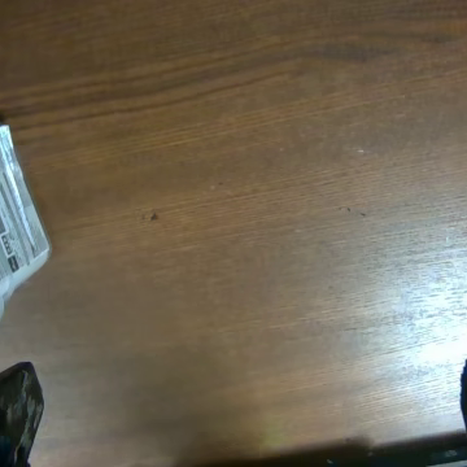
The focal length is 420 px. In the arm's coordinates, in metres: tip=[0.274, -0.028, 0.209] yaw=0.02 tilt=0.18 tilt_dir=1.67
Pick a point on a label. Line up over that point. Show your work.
Label: pixel (12, 214)
Where the gripper would land: (240, 207)
Error right in the image ≈ -0.149 m
Error up in the image ≈ 0.001 m
Image right, in the arm's axes = (cos(yaw), sin(yaw)) = (cos(0.02), sin(0.02)) = (1.000, 0.020)
Image up, in the arm's axes = (-sin(yaw), cos(yaw)) = (-0.020, 1.000)
Move = error right * image right + error up * image up = -0.149 * (1.000, 0.020) + 0.001 * (-0.020, 1.000) = (-0.149, -0.002) m
New position = tip + move = (0.274, -0.028) + (-0.149, -0.002) = (0.125, -0.030) m
Distance to move = sqrt((-0.149)^2 + (-0.002)^2) = 0.149 m
Lined up already (within 0.02 m)? 0.149 >= 0.02, so no
